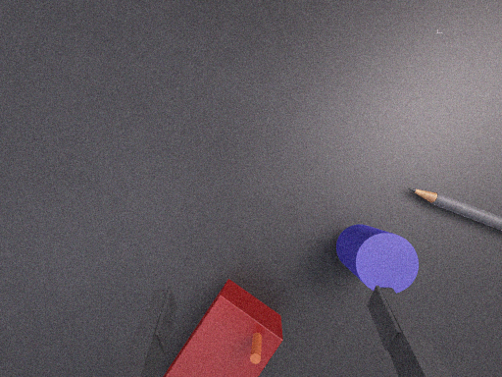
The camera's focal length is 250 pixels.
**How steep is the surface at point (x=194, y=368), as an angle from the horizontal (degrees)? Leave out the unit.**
0

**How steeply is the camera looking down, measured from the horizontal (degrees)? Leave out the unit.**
85

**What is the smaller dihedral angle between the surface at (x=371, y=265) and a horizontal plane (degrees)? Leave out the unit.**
0

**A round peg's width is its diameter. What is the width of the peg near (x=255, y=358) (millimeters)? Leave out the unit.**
6

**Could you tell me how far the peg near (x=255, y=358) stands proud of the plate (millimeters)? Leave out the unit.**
23

